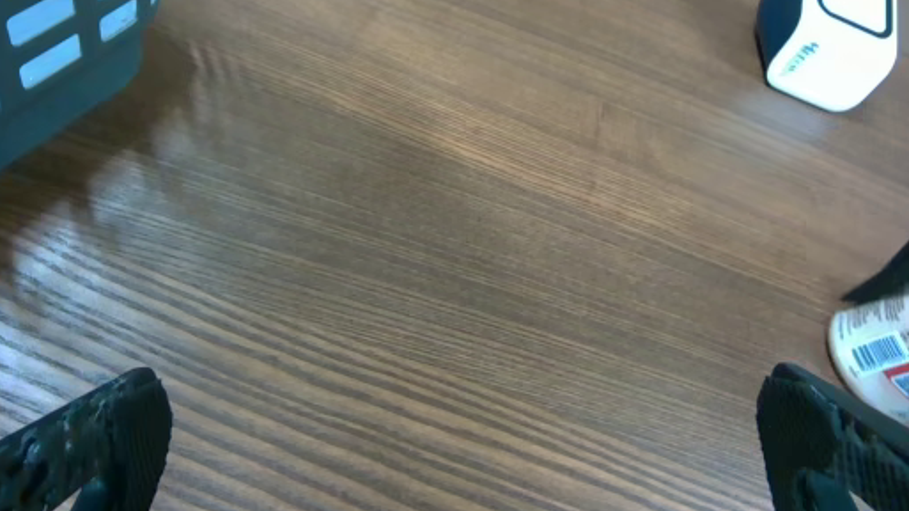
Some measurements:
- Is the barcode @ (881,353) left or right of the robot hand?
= right
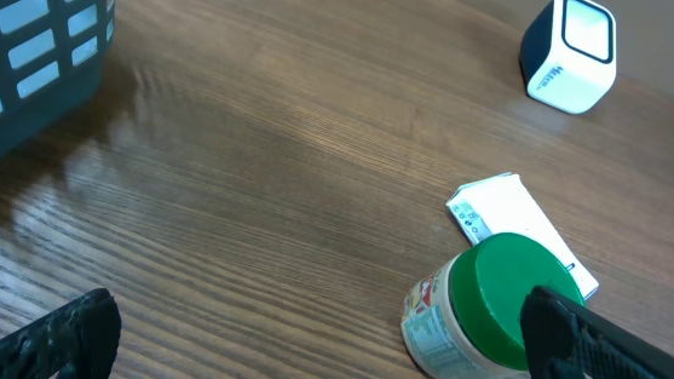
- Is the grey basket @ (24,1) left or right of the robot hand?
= left
